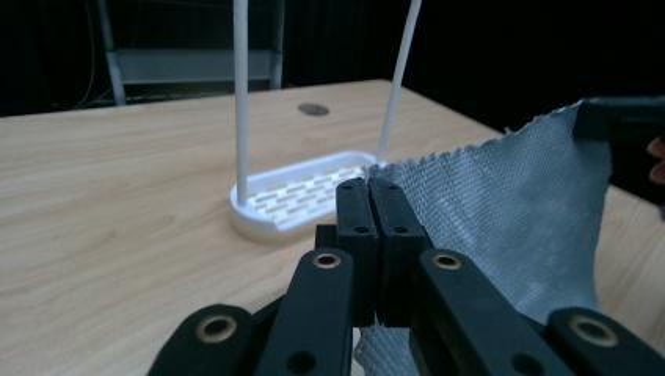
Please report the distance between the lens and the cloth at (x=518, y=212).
About 20.4cm from the camera.
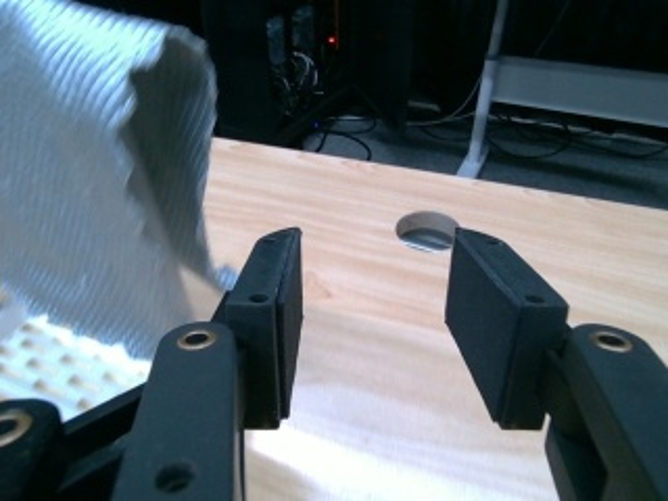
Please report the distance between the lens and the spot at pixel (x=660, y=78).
About 123.8cm from the camera.
